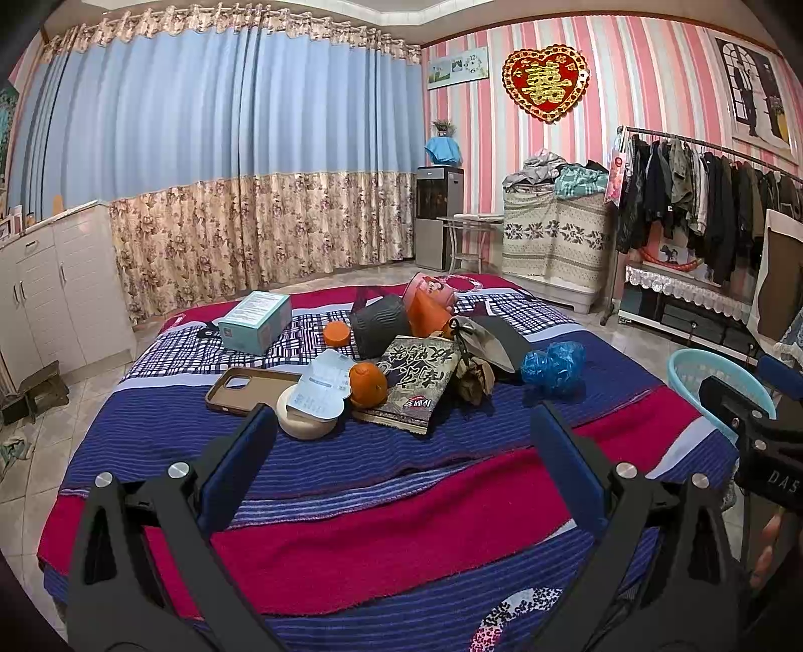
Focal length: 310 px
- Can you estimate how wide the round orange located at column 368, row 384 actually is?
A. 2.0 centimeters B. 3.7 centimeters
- B.
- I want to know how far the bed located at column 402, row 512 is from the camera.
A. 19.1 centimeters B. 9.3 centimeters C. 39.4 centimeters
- A.
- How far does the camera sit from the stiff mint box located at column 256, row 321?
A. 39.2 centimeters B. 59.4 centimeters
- A.
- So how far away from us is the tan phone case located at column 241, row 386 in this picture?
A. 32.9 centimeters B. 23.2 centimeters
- A.
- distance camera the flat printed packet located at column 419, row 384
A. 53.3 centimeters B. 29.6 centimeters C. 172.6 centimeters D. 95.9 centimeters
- B.
